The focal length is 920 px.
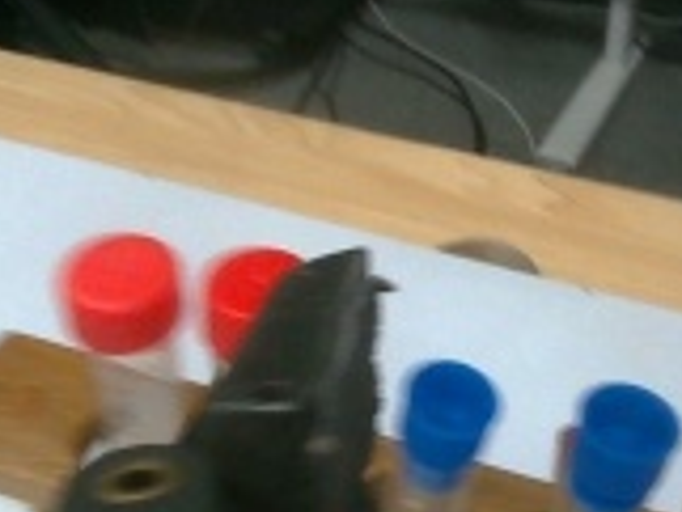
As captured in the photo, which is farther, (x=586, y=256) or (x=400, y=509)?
(x=586, y=256)

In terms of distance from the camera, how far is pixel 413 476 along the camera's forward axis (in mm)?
155

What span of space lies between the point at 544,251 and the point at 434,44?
59.05 inches

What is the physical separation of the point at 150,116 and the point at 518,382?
0.897ft

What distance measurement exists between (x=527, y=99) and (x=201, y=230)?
53.46 inches

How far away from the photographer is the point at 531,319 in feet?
1.100

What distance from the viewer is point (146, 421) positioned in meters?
0.181

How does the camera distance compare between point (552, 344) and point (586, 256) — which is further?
point (586, 256)

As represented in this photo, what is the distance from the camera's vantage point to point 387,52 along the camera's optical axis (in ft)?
5.933

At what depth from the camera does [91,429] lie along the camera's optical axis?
0.656 feet

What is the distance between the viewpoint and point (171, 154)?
47.0 cm

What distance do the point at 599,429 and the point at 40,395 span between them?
0.124 m

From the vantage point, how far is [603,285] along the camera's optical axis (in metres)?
0.372

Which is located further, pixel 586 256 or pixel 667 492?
pixel 586 256

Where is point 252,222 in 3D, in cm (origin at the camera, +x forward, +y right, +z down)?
(39.0, -3.5, -1.4)

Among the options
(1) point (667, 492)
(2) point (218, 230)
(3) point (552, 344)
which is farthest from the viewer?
(2) point (218, 230)

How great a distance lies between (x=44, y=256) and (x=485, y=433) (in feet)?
0.900

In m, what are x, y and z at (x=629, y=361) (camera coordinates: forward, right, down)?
(0.316, 0.102, 0.038)

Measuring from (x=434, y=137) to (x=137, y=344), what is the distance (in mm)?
1443

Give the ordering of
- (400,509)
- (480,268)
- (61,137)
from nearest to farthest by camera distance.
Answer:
(400,509), (480,268), (61,137)

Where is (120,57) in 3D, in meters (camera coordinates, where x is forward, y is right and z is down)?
(1.644, -0.371, -0.341)

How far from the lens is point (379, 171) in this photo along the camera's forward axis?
44.7 centimetres

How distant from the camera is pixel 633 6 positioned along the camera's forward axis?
1585 mm
